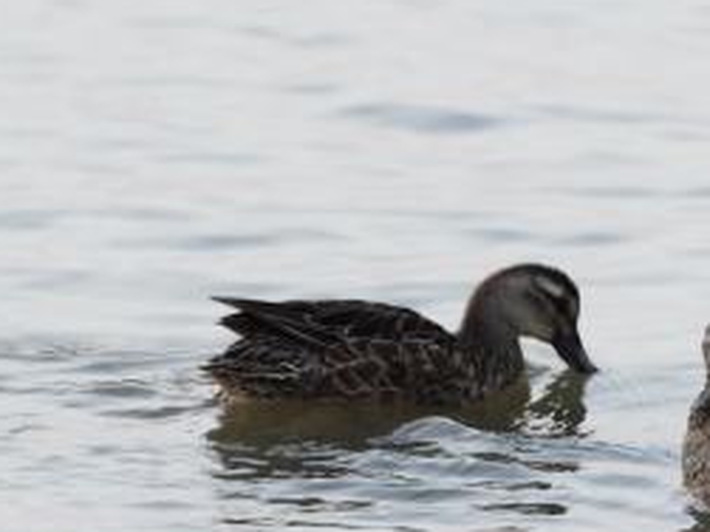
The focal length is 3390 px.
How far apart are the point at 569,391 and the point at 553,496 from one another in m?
1.63

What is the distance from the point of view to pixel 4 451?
10.3m

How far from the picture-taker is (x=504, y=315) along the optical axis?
11.8 meters

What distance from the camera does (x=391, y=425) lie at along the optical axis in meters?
11.2

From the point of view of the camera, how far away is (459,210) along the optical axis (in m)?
14.0

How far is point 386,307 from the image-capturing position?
37.2ft

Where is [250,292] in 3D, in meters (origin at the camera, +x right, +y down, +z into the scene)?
(-0.39, 0.10, 12.60)

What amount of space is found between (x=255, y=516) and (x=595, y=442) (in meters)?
1.59

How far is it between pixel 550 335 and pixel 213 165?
3.18m

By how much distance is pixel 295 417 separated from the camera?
11.0m

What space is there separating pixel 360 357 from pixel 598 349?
4.46ft

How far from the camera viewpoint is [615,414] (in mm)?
11340

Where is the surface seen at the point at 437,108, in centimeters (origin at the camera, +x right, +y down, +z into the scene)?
(38, -73, 1572)

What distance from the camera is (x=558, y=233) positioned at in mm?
13697

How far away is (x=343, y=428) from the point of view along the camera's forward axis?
36.5ft

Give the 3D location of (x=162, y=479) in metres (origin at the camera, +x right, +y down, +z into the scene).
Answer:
(-0.58, 0.64, 10.15)
